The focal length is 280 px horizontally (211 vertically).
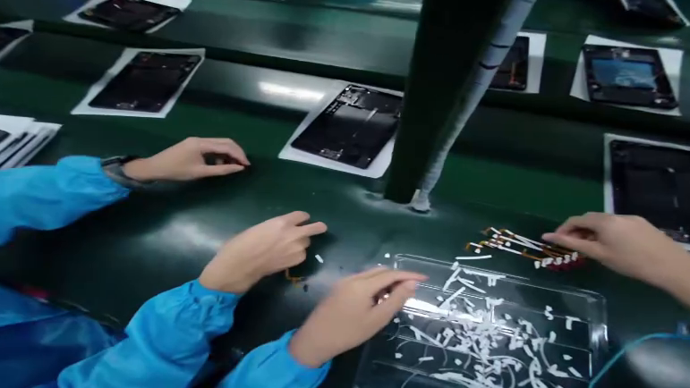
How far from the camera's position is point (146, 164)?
1.361 feet

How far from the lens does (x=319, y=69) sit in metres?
0.669

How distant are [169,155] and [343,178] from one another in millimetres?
257

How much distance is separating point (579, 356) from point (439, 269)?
0.208 meters

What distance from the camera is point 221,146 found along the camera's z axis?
449 mm

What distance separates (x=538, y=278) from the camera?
35.4 centimetres

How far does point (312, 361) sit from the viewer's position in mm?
238

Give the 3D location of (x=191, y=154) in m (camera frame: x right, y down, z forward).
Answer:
(-0.221, -0.074, 0.426)

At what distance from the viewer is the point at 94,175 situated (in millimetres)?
402

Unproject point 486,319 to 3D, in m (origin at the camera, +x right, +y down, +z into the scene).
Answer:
(0.182, 0.214, 0.326)

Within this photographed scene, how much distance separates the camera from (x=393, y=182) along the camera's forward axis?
37.9 cm

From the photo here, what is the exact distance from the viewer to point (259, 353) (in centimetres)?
25.4

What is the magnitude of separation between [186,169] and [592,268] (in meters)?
0.609

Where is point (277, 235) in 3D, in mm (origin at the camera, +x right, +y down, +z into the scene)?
(-77, 64, 316)

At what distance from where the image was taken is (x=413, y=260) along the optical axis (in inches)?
14.97

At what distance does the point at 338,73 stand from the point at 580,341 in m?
0.740

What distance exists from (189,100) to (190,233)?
0.403 m

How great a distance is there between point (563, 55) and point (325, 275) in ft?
2.671
